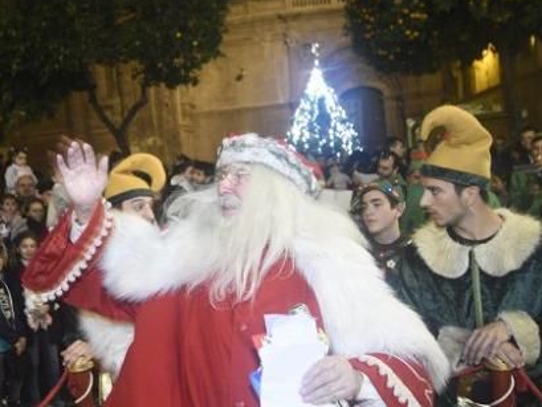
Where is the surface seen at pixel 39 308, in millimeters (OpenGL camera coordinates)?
(-1247, -565, -3623)

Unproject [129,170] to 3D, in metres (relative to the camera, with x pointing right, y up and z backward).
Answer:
(-0.89, 0.21, -4.30)

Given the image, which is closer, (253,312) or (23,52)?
(253,312)

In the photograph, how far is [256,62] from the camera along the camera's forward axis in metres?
35.1

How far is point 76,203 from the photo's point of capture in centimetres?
294

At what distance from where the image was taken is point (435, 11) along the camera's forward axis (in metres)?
16.7

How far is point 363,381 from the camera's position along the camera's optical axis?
7.92 ft

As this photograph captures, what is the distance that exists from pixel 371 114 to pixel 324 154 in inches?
636

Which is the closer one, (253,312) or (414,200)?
(253,312)

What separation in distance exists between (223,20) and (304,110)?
4315mm

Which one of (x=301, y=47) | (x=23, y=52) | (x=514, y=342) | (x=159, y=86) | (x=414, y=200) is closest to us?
(x=514, y=342)

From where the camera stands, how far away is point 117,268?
9.15 feet

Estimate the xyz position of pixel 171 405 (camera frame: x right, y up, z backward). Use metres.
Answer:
(-0.37, -0.75, -2.57)

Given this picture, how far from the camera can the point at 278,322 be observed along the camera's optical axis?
2340mm

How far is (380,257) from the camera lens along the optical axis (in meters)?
5.28

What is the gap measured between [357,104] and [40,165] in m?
17.4

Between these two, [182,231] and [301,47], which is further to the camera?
[301,47]

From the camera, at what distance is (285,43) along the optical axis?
34901 mm

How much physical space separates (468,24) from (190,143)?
19.5 metres

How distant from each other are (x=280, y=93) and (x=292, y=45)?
2.42 metres

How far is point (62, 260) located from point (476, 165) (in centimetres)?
201

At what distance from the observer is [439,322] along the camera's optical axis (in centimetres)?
373

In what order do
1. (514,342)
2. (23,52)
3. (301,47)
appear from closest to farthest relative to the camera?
1. (514,342)
2. (23,52)
3. (301,47)
